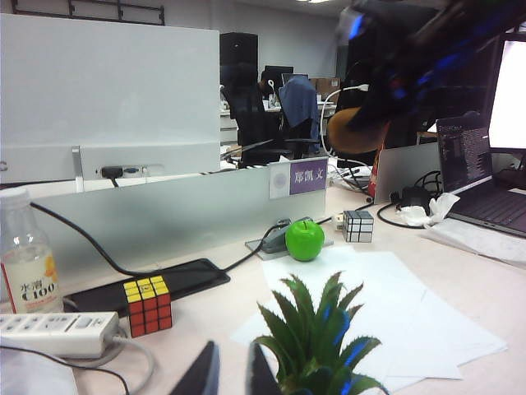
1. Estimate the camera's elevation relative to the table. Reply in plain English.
The camera is at 35.6 centimetres.
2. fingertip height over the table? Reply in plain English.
I'd estimate 29.1 centimetres.
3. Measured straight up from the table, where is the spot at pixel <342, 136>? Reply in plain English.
It's 28.5 centimetres up.
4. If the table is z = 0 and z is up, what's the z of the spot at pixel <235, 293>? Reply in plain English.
Its height is 0.0 centimetres.
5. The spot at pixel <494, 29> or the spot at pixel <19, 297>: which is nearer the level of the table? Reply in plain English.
It's the spot at pixel <19, 297>.
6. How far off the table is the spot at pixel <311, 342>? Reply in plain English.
It's 18.6 centimetres up.
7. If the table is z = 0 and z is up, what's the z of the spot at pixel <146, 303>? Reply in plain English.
Its height is 5.1 centimetres.
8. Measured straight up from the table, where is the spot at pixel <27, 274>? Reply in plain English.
It's 9.0 centimetres up.
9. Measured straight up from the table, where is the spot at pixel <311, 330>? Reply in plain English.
Its height is 19.4 centimetres.
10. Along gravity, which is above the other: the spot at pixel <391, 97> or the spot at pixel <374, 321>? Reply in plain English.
The spot at pixel <391, 97> is higher.
